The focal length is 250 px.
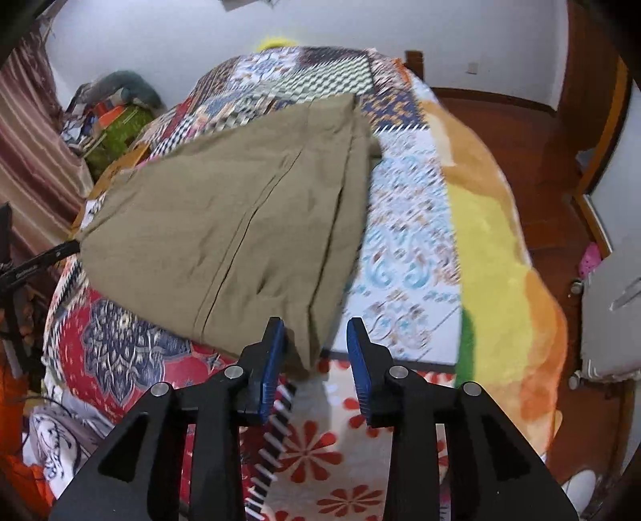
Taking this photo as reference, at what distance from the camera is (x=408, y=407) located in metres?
0.060

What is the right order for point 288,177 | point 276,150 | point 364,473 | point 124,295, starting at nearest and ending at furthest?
point 364,473 < point 124,295 < point 288,177 < point 276,150

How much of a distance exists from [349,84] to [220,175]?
1.151 feet

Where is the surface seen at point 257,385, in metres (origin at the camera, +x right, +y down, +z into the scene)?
(-0.019, 0.040, 0.075)

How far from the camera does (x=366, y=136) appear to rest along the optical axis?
251 mm

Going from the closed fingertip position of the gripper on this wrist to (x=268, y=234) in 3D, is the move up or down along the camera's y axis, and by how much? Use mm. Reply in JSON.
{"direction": "up", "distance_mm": 60}

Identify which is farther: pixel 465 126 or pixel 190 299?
pixel 465 126

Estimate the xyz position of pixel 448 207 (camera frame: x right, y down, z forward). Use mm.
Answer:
(122, -52, 195)

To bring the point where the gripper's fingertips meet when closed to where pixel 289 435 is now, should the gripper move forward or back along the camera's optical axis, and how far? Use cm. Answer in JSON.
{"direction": "back", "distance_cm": 2.0}

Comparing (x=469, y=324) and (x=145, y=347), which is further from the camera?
(x=469, y=324)

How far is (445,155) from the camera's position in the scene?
0.768 feet

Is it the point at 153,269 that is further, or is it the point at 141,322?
the point at 153,269

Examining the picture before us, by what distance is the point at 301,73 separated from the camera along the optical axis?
0.470m

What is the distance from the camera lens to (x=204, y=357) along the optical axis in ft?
0.419

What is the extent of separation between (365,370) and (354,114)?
298 millimetres

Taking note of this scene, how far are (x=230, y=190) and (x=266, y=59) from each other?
0.663 meters

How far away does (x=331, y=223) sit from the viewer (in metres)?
0.188

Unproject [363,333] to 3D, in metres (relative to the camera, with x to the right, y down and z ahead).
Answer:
(0.021, 0.029, 0.103)

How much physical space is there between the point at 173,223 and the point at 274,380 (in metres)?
0.170

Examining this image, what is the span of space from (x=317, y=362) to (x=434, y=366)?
77 mm

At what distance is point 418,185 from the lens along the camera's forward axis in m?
0.216

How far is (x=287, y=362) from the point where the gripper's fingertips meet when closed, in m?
0.023

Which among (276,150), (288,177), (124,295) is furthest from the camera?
(276,150)

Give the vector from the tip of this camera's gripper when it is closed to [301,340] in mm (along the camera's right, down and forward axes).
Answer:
(-8, 5, 6)

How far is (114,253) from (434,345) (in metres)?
0.271

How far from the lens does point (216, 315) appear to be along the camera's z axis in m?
0.137

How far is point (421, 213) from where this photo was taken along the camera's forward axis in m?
0.198
